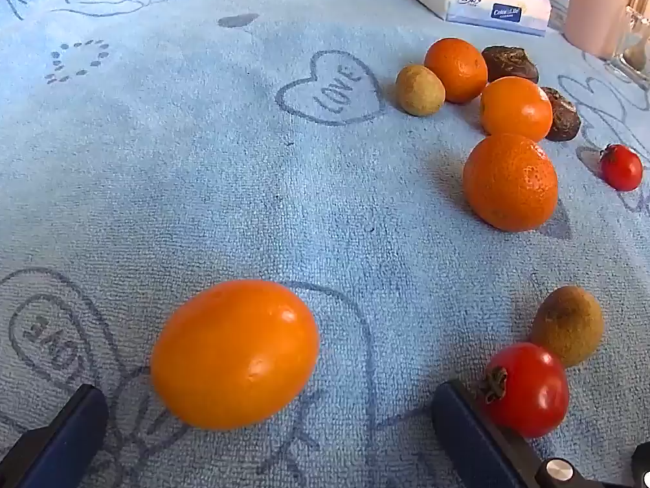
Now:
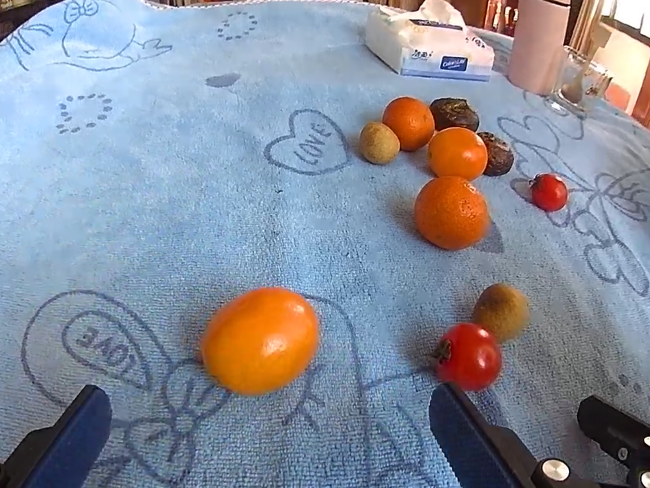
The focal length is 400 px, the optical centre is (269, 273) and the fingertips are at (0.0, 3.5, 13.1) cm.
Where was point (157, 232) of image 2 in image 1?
[132, 195]
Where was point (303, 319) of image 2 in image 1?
[293, 328]
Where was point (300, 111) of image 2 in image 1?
[325, 52]
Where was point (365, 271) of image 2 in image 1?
[394, 255]
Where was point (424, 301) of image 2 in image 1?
[470, 302]
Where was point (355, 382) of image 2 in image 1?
[365, 417]
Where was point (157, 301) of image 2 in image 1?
[119, 284]
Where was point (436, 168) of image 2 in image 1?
[490, 124]
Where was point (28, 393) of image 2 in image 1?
out of view
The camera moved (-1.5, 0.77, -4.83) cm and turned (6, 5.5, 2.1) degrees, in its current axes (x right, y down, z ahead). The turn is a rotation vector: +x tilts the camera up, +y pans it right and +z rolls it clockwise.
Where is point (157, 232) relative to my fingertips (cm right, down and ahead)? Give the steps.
Match in image 1: (132, 195)
Lens distortion: small
Corrected for the turn = (132, 195) rotated by (-6, -5.5, -2.1) degrees = (88, 241)
Parallax in x = 88 - 157 = -69 px
Pixels from centre = 88 - 269 = -181 px
Depth = (focal length · move right - pixels from centre · move ahead) / parallax = (400 · (-1.5) - (-181) · (-4.83)) / (-69) = (-600 - 874.23) / (-69) = -1474.23 / (-69) = 21.4 cm
Right of the camera ≈ -6.2 cm
Down from the camera ≈ -2.3 cm
Offset = (right, down, depth) - fingertips = (-6.2, -2.3, 21.4) - (0.0, 3.5, 13.1) = (-6.2, -5.8, 8.3) cm
Between the fingers? no
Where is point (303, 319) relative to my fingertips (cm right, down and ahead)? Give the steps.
Match in image 1: (293, 328)
Lens distortion: small
Corrected for the turn = (293, 328) rotated by (-6, -5.5, -2.1) degrees = (257, 371)
Parallax in y = 371 - 319 = 52 px
Pixels from centre = 371 - 273 = 98 px
Depth = (focal length · move down - pixels from centre · move ahead) / parallax = (400 · 0.77 - 98 · (-4.83)) / 52 = (308 - (-473.34)) / 52 = 781.34 / 52 = 15.0 cm
Right of the camera = (x - centre x) · depth / focal length = (303 - 269) · 15.0 / 400 = 1.3 cm
Down from the camera = (y - centre y) · depth / focal length = (319 - 273) · 15.0 / 400 = 1.7 cm
Offset = (right, down, depth) - fingertips = (1.3, 1.7, 15.0) - (0.0, 3.5, 13.1) = (1.3, -1.8, 1.9) cm
Between the fingers? no
